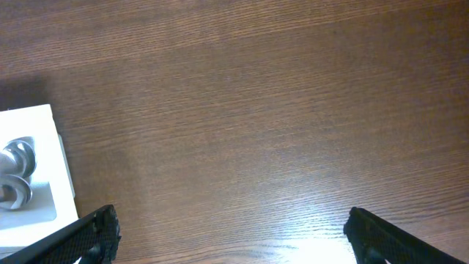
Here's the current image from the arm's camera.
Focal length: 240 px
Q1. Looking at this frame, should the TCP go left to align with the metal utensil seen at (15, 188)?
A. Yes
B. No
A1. A

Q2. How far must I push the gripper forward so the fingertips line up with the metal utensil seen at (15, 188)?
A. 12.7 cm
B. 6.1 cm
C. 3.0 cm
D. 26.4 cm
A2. A

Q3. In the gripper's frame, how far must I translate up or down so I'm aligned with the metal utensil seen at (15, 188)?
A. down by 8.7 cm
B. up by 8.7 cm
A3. A

